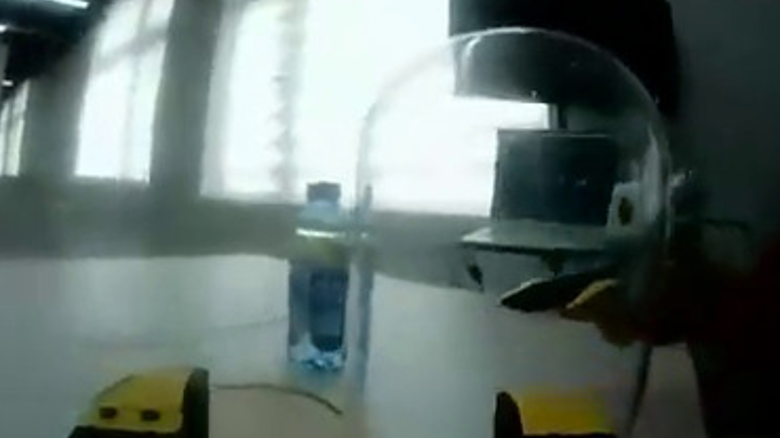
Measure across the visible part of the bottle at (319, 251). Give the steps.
Physical size ≈ 21.5 cm
Edge pixels: (319, 184), (319, 371)
Size in the image = 371 - 184 = 187 px
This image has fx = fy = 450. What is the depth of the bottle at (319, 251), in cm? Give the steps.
Distance = focal length × physical size / size in the image = 450 × 21.5 / 187 = 51.7 cm
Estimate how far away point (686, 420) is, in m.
0.301
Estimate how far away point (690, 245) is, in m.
0.289
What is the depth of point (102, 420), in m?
0.075
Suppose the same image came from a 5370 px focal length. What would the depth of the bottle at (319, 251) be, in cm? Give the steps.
Distance = focal length × physical size / size in the image = 5370 × 21.5 / 187 = 617.4 cm
